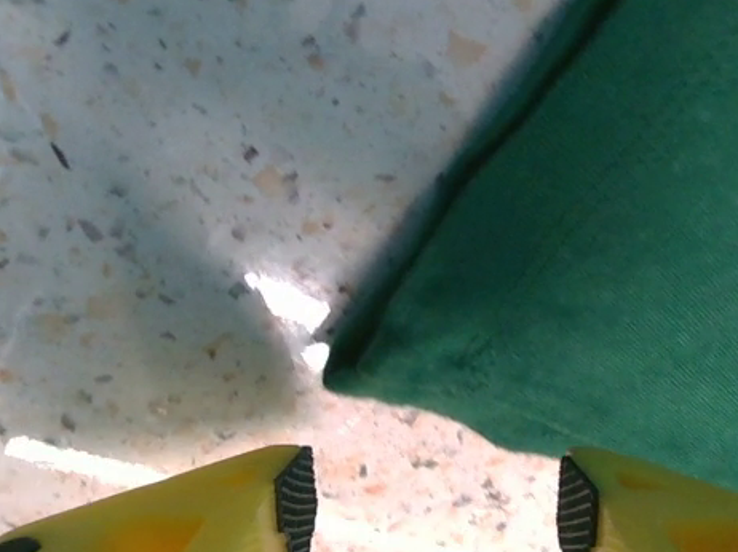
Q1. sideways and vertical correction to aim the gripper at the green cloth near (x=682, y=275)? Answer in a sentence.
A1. Adjust 43 mm to the right and 19 mm up.

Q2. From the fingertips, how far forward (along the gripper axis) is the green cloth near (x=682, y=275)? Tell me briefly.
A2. The green cloth near (x=682, y=275): 28 mm.

